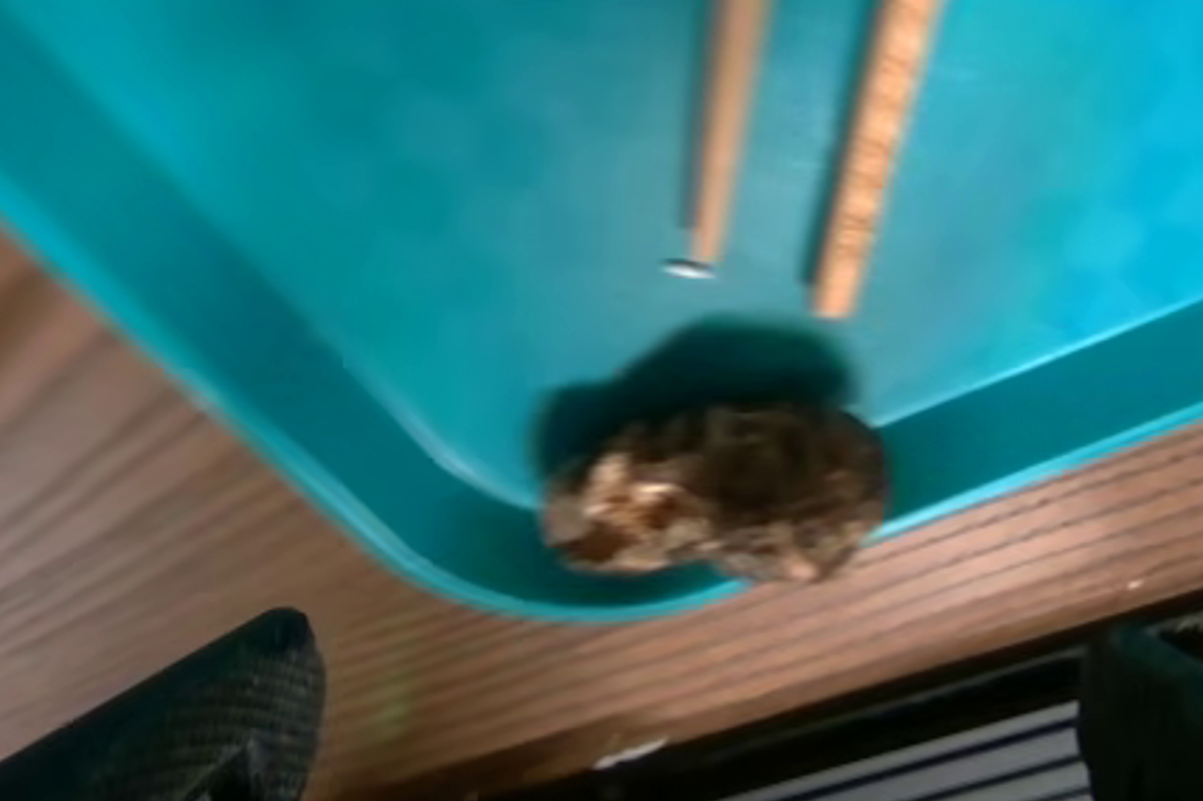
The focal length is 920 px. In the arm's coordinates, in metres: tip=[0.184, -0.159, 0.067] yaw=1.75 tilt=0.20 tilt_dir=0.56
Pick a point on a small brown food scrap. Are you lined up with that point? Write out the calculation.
Small brown food scrap: at (737, 487)
Going straight down, the gripper lands at: (669, 278)
Error right in the picture ≈ 0.010 m
Error up in the picture ≈ -0.026 m
Picture right, in the arm's axes = (cos(yaw), sin(yaw)) = (cos(1.75), sin(1.75)) = (-0.178, 0.984)
Picture up, in the arm's axes = (-sin(yaw), cos(yaw)) = (-0.984, -0.178)
Move = error right · picture right + error up · picture up = 0.010 · (-0.178, 0.984) + (-0.026) · (-0.984, -0.178) = (0.024, 0.014) m
New position = tip + move = (0.184, -0.159) + (0.024, 0.014) = (0.208, -0.145) m
Distance to move = √(0.024² + 0.014²) = 0.028 m
Lined up (within 0.02 m)? 0.028 ≥ 0.02, so no
